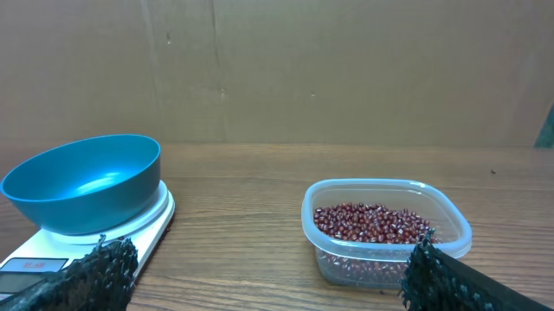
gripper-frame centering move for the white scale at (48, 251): Left by 25.8 centimetres and down by 16.2 centimetres.
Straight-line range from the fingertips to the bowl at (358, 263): 19.0 centimetres.
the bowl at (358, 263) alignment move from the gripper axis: Right by 7.6 centimetres and down by 12.7 centimetres.
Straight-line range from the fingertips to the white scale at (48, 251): 34.8 centimetres.
